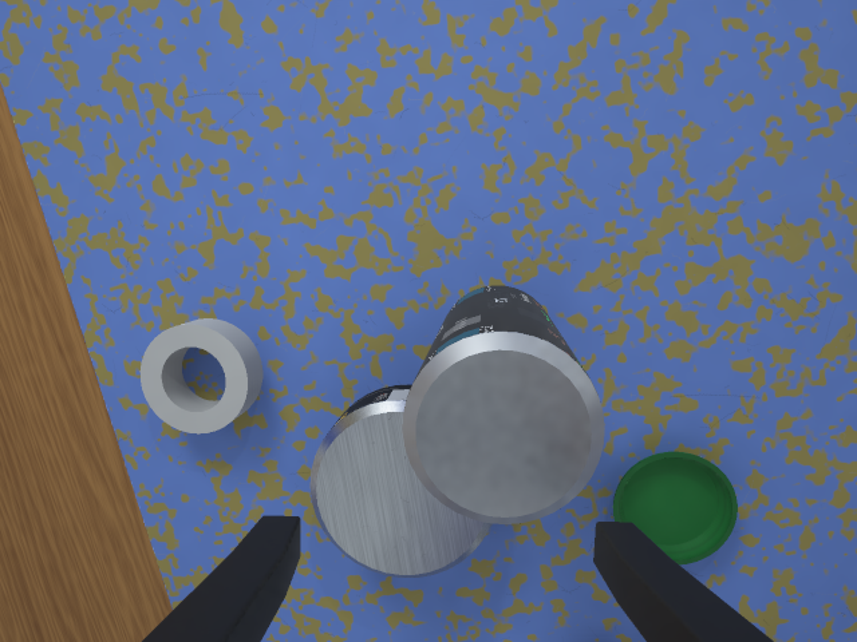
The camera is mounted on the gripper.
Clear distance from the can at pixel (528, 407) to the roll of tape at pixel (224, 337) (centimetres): 9.1
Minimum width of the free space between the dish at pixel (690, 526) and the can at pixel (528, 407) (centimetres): 5.9
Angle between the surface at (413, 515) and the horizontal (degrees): 0
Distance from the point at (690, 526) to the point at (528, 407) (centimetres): 18.5
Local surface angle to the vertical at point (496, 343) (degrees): 46
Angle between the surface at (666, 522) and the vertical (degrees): 90
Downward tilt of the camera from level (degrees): 79
